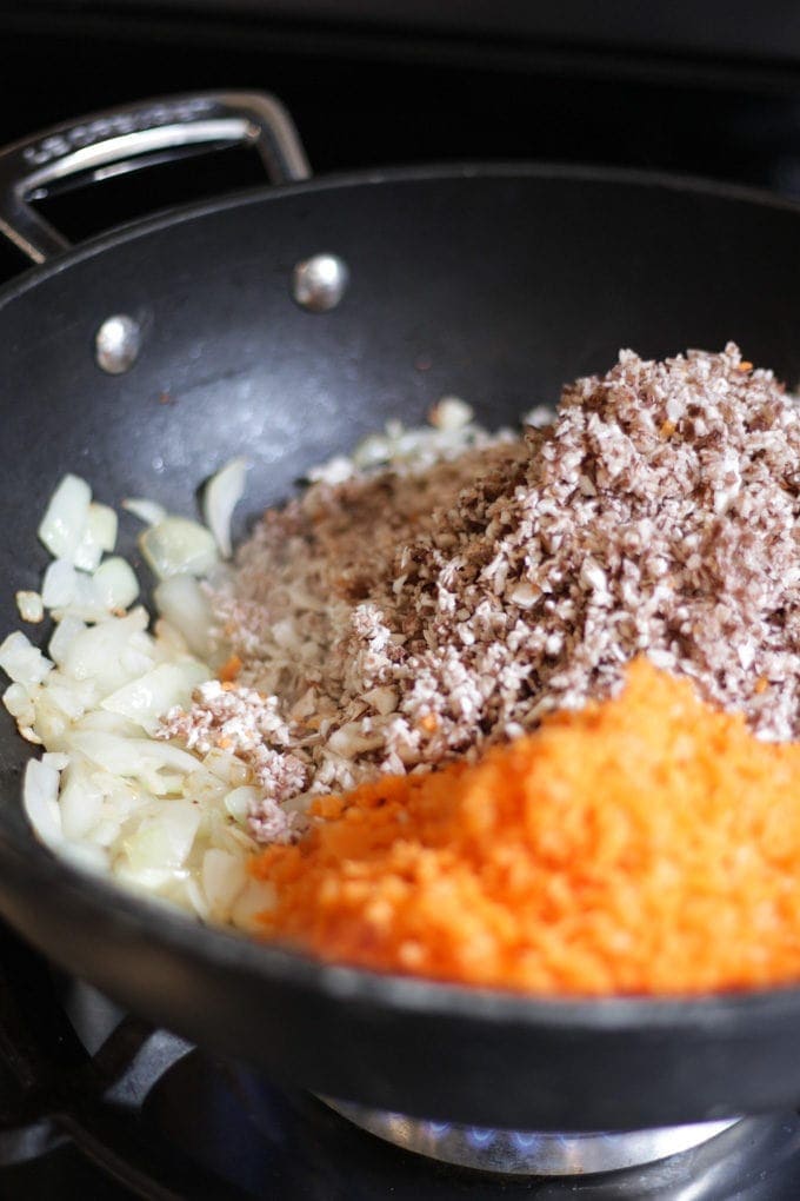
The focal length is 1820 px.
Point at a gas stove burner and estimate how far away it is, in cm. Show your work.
Position in the image: (532, 1143)
Endpoints: (326, 1103), (740, 1122)
Apparent size = sqrt((740 - 326)^2 + (1122 - 1103)^2) = 414 px
True size ≈ 9.1 cm
Depth = focal length * true size / apparent size = 1820 * 9.1 / 414 = 40.0 cm
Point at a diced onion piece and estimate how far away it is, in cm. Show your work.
Position in the image: (131, 755)
Endpoints: (72, 742), (195, 767)
Apparent size = sqrt((195 - 72)^2 + (767 - 742)^2) = 126 px
True size ≈ 3.1 cm
Depth = focal length * true size / apparent size = 1820 * 3.1 / 126 = 44.8 cm
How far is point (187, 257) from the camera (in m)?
0.535
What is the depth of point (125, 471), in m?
0.527
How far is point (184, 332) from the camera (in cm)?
54.4
